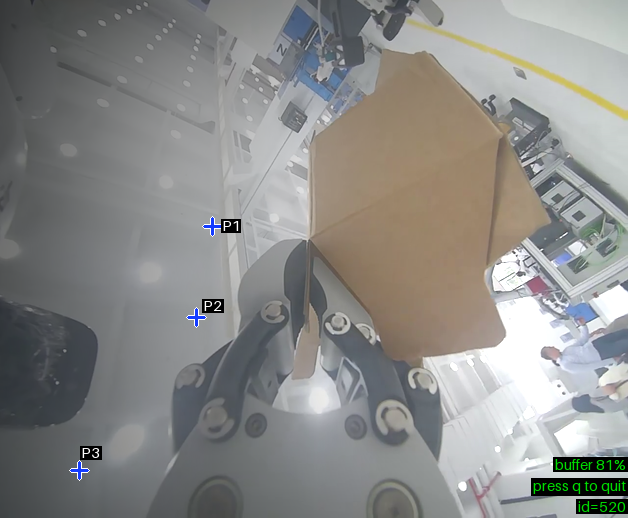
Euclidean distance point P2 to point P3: 435 centimetres
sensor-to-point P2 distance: 659 centimetres
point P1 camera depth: 864 centimetres
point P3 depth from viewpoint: 235 centimetres
